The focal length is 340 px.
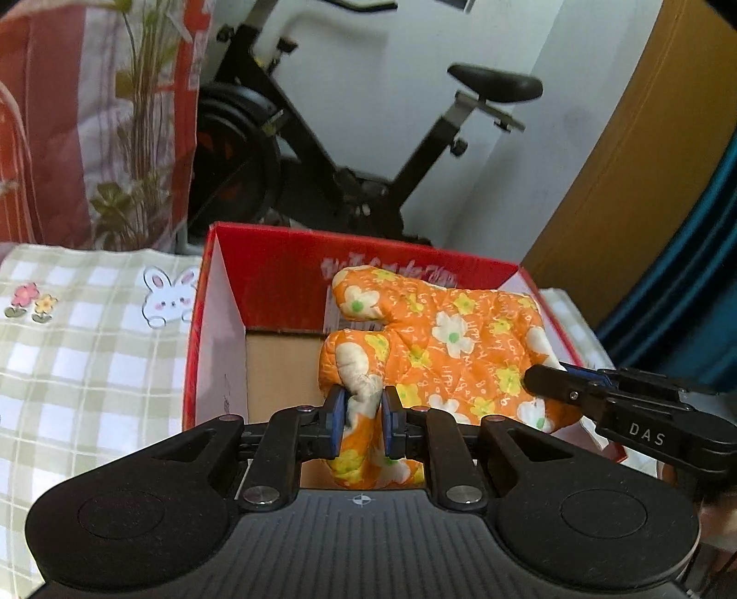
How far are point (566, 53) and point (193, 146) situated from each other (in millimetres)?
1081

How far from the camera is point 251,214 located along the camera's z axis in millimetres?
1003

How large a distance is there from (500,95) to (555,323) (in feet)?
2.205

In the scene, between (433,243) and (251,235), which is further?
(433,243)

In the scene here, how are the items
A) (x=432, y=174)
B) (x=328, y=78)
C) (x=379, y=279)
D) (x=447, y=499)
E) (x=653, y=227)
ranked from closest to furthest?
1. (x=447, y=499)
2. (x=379, y=279)
3. (x=653, y=227)
4. (x=328, y=78)
5. (x=432, y=174)

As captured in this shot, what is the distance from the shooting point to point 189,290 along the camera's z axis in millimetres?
341

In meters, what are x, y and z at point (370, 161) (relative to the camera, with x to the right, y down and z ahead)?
(0.026, -0.530, 1.132)

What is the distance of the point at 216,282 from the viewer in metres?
0.216

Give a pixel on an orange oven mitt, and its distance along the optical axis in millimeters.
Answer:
(442, 340), 185 millimeters

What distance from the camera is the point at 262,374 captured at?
29.4 centimetres

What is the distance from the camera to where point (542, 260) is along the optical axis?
0.682 meters

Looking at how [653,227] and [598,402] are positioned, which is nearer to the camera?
[598,402]

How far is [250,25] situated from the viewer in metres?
0.608

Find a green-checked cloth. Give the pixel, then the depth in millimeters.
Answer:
(83, 350), 246 millimeters

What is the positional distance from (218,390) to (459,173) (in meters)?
1.192

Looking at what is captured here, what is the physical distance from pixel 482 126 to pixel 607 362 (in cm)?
90.5

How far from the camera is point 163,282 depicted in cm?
33.9

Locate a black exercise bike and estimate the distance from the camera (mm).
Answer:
(313, 154), 869 mm

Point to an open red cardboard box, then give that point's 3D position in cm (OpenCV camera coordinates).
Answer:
(276, 271), at (-7.2, -3.4, 27.7)

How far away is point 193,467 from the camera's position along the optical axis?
64mm

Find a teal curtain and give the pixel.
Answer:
(691, 286)

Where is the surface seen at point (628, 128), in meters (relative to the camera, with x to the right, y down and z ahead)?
(0.506, -0.350, 0.437)
